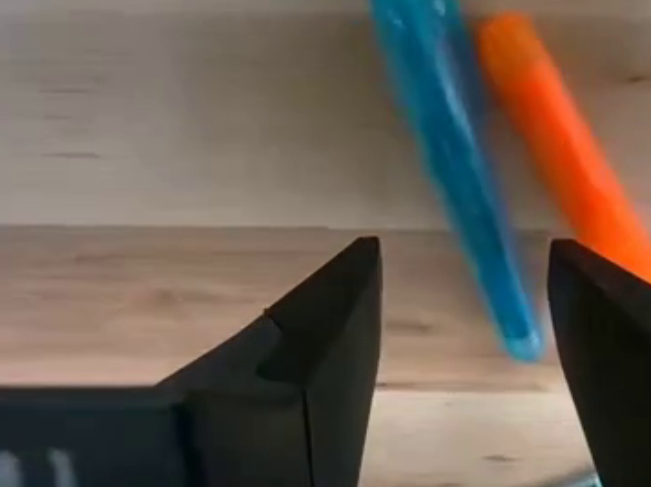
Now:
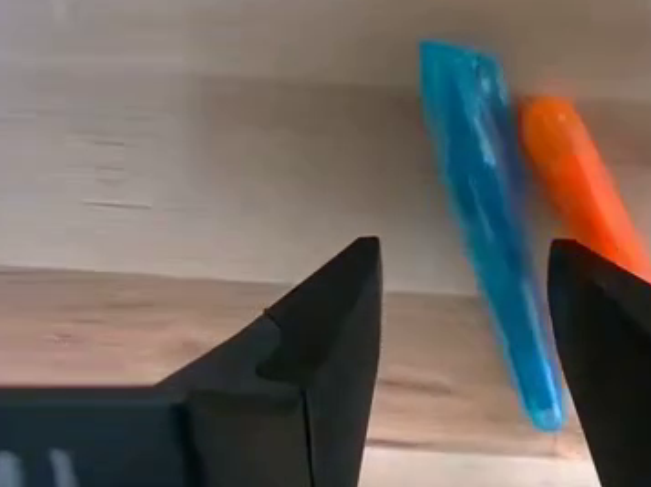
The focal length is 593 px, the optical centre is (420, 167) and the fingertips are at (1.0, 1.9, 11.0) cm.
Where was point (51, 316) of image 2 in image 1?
[24, 274]
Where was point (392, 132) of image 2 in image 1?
[348, 59]
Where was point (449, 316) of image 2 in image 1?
[421, 250]
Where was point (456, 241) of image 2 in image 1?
[422, 171]
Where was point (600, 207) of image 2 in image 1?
[567, 135]
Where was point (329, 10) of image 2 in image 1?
out of view
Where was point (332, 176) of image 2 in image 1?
[291, 110]
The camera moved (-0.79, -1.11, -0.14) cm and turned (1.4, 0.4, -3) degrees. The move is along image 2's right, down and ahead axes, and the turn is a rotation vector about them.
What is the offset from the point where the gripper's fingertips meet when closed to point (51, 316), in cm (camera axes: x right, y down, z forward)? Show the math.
Match in image 1: (24, 274)
Lens distortion: small
With the camera's turn undone = (24, 274) rotated by (-1.4, -0.4, 3) degrees = (11, 268)
Shift in y = 268 - 316 = -48 px
Pixels from centre = 268 - 167 = 101 px
Depth = (focal length × move down - pixels from centre × move ahead) / shift = (593 × (-1.11) - 101 × (-0.14)) / (-48) = (-658.23 - (-14.14)) / (-48) = -644.09 / (-48) = 13.4 cm
Right of the camera = (x - centre x) × depth / focal length = (51 - 420) × 13.4 / 593 = -8.3 cm
Down from the camera = (y - centre y) × depth / focal length = (316 - 167) × 13.4 / 593 = 3.4 cm
From the fingertips = (right, down, depth) - fingertips = (-8.3, 3.4, 13.4) - (1.0, 1.9, 11.0) = (-9.3, 1.5, 2.4) cm
Between the fingers? no
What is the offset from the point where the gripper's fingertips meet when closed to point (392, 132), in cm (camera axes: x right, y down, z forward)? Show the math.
Match in image 1: (348, 59)
Lens distortion: small
With the camera's turn undone = (348, 59) rotated by (-1.4, -0.4, 3) degrees = (349, 70)
Shift in y = 70 - 132 = -62 px
Pixels from centre = 70 - 167 = -97 px
Depth = (focal length × move down - pixels from centre × move ahead) / shift = (593 × (-1.11) - (-97) × (-0.14)) / (-62) = (-658.23 - 13.58) / (-62) = -671.81 / (-62) = 10.8 cm
Right of the camera = (x - centre x) × depth / focal length = (392 - 420) × 10.8 / 593 = -0.5 cm
Down from the camera = (y - centre y) × depth / focal length = (132 - 167) × 10.8 / 593 = -0.6 cm
From the fingertips = (right, down, depth) - fingertips = (-0.5, -0.6, 10.8) - (1.0, 1.9, 11.0) = (-1.5, -2.5, -0.2) cm
Between the fingers? no
